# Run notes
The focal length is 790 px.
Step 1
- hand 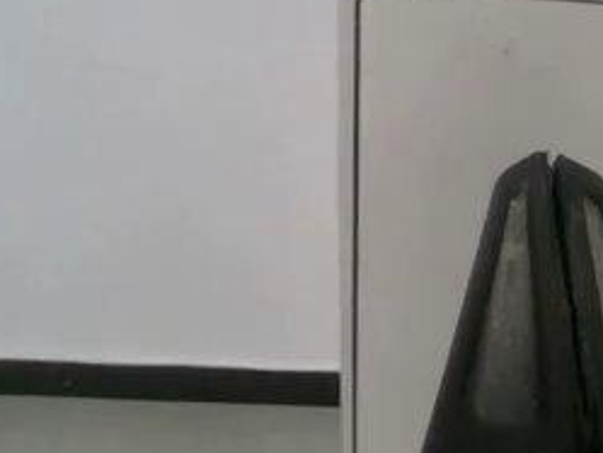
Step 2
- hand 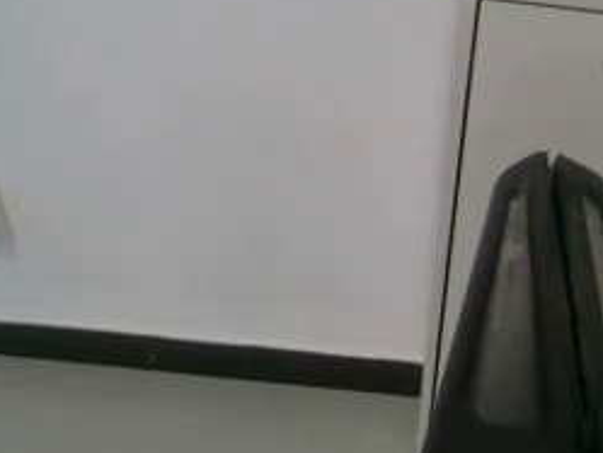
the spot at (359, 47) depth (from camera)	51.3cm.
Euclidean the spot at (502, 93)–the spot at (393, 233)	31.2cm.
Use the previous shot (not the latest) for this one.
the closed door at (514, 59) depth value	27.2cm.
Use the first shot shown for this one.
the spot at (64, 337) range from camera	68.0cm.
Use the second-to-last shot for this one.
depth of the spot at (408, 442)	43.0cm.
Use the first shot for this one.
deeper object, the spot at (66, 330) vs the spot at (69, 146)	The spot at (66, 330).
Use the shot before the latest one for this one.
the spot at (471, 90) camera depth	28.2cm.
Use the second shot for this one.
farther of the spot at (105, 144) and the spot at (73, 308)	The spot at (73, 308).
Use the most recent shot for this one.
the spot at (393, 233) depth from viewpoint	61.0cm.
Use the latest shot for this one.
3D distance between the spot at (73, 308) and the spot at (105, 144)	18.5cm.
